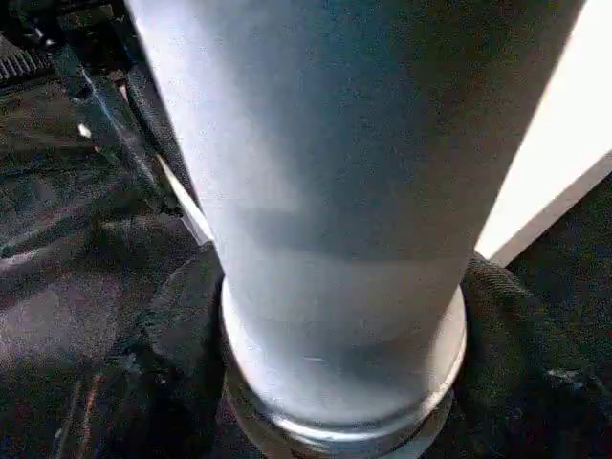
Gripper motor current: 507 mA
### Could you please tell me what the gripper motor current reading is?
The gripper motor current reading is 507 mA.

### What is the distance between the camera and the spot at (582, 419)?
Around 2.2 inches

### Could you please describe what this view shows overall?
A smooth, pale grey cylindrical object fills the middle of the view, with a shiny rim around its lower end. Dark, blurry shapes lie on both sides of it, and a bright white surface shows at the right. The image is grainy and the lighting is uneven.

### From the camera, how far is the point at (344, 383)?
Around 2.7 inches

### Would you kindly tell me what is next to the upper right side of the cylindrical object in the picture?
A bright white, flat-looking surface is next to it in the picture.

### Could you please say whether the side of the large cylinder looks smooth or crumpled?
It looks smooth.

